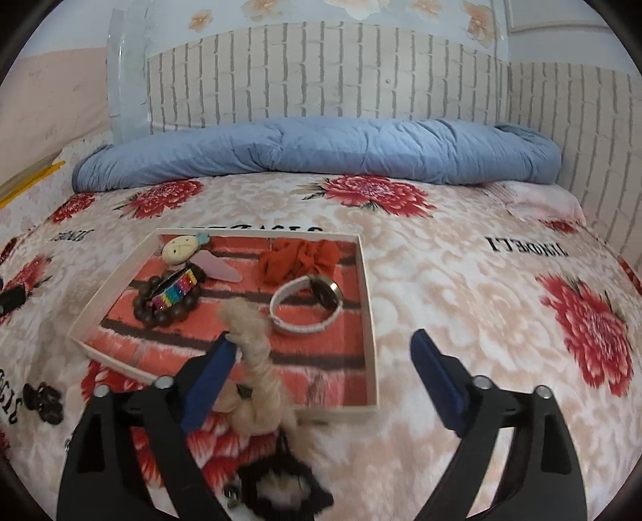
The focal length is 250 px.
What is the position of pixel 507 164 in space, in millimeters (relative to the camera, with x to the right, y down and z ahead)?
(568, -301, 553)

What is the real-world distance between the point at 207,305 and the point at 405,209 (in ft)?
1.333

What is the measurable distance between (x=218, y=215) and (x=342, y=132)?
1.485 feet

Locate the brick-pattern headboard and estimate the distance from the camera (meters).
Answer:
[321, 72], 0.825 meters

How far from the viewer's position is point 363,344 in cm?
22.9

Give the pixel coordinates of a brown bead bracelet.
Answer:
(161,314)

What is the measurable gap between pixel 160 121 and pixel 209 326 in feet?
4.141

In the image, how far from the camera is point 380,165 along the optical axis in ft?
2.088

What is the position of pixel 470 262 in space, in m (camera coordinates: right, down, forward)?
(0.230, -0.001, 0.333)

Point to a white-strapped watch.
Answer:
(280,317)

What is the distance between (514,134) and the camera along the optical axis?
22.84 inches

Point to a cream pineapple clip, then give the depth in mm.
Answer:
(183,249), 288 mm

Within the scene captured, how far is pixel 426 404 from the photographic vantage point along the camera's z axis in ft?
0.557

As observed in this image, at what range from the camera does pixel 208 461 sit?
129 mm

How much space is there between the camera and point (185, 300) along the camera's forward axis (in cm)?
24.1

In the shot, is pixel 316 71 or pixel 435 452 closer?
pixel 435 452

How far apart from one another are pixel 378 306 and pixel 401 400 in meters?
0.114

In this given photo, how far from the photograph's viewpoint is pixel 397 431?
0.509 ft

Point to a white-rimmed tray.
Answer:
(366, 320)

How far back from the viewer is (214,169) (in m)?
0.664

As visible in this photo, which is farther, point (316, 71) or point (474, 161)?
point (316, 71)

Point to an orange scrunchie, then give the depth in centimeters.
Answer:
(297, 259), 27.7 centimeters

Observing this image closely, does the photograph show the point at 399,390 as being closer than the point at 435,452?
No
